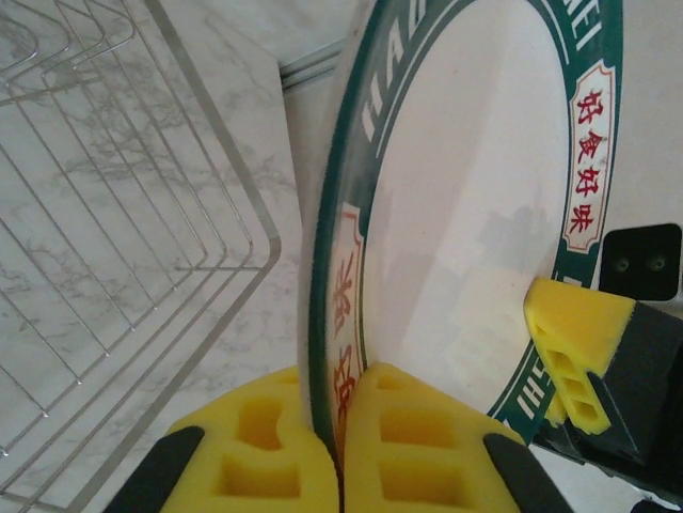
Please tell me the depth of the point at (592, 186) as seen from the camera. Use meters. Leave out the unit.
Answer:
0.173
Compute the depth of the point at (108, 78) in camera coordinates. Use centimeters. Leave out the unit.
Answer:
40.8
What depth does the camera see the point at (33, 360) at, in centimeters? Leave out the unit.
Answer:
30.9
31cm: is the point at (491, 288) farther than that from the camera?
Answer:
No
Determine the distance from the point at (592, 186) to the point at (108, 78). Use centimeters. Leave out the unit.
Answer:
43.4
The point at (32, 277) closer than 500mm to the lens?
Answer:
Yes
